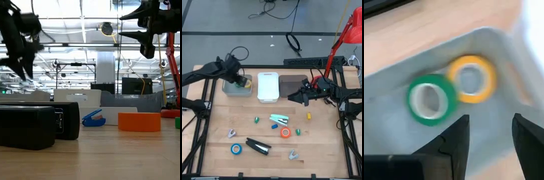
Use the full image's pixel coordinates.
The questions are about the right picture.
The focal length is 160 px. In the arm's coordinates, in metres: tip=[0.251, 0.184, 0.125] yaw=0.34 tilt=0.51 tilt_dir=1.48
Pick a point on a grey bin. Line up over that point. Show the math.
Grey bin: pixel (373, 115)
Going straight down, the gripper lands at: (462, 114)
Offset right in the image ≈ -0.114 m
Offset up in the image ≈ 0.001 m
Image right, in the arm's axes = (cos(yaw), sin(yaw)) = (cos(0.34), sin(0.34)) = (0.943, 0.333)
Image up, in the arm's axes = (-sin(yaw), cos(yaw)) = (-0.333, 0.943)
Move = offset right × image right + offset up × image up = -0.114 × (0.943, 0.333) + 0.001 × (-0.333, 0.943) = (-0.108, -0.037) m
Target = tip + move = (0.251, 0.184) + (-0.108, -0.037) = (0.143, 0.147) m
Distance to move = √((-0.108)² + (-0.037)²) = 0.114 m
Lined up already (within 0.02 m)? 0.114 ≥ 0.02, so no
